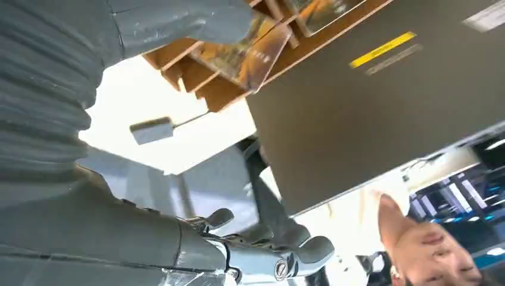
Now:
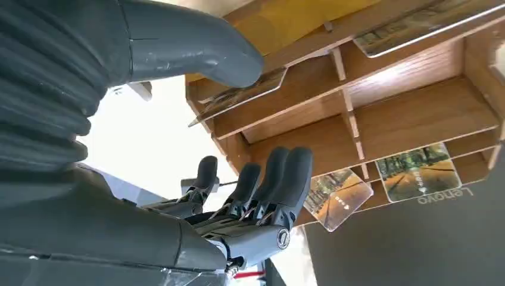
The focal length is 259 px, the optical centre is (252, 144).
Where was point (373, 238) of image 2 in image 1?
[325, 119]
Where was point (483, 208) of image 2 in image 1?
[434, 57]
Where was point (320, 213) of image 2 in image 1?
[241, 76]
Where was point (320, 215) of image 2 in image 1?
[242, 78]
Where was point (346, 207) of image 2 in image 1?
[266, 58]
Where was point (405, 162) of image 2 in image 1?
out of view
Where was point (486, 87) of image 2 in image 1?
out of view
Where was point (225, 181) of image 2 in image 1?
[177, 118]
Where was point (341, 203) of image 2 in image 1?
[260, 56]
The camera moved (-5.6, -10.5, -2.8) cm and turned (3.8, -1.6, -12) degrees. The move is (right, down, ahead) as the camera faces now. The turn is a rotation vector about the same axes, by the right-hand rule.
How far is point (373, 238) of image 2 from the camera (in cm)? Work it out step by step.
Match in image 1: (325, 119)
Lens distortion: small
With the camera's turn undone = (325, 119) rotated by (-3.8, 1.6, 12) degrees = (334, 153)
Shift in y = 153 - 238 = -85 px
Pixels from centre = 153 - 144 = 9 px
Depth = (focal length * move down - pixels from centre * move ahead) / shift = (259 * (-10.5) - 9 * (-2.8)) / (-85) = (-2719.5 - (-25.2)) / (-85) = -2694.3 / (-85) = 31.7 cm
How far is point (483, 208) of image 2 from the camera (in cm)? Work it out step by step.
Match in image 1: (434, 57)
Lens distortion: small
With the camera's turn undone = (434, 57) rotated by (-3.8, 1.6, 12) degrees = (455, 114)
Shift in y = 114 - 208 = -94 px
Pixels from centre = 114 - 144 = -30 px
Depth = (focal length * move down - pixels from centre * move ahead) / shift = (259 * (-10.5) - (-30) * (-2.8)) / (-94) = (-2719.5 - 84) / (-94) = -2803.5 / (-94) = 29.8 cm
